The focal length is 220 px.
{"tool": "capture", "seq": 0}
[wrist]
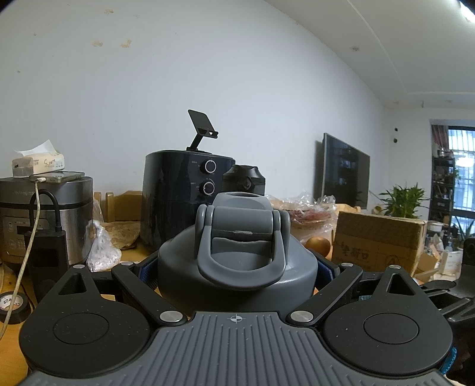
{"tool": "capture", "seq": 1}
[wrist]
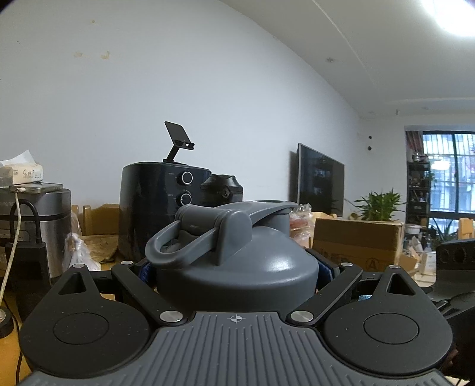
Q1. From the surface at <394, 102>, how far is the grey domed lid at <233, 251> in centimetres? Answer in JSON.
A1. {"result_cm": 345.9}

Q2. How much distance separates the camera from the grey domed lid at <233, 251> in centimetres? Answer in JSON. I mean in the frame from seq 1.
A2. {"result_cm": 8.7}

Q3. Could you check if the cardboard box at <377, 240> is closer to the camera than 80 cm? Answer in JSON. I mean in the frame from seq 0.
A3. {"result": true}

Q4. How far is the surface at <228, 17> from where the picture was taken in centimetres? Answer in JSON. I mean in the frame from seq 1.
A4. {"result_cm": 120.1}

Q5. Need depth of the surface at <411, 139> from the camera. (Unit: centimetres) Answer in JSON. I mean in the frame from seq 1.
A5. {"result_cm": 258.9}

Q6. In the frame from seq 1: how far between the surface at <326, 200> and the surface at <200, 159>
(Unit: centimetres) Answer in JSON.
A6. {"result_cm": 132.0}

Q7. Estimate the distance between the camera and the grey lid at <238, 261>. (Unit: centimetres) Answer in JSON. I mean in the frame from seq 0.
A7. {"result_cm": 8.7}

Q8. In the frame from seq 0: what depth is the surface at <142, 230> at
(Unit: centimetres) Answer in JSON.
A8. {"result_cm": 64.2}

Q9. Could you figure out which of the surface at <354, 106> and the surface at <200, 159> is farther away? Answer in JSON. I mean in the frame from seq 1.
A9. {"result": "surface at <354, 106>"}

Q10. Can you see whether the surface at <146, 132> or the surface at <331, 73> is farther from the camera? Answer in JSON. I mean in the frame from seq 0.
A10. {"result": "surface at <331, 73>"}

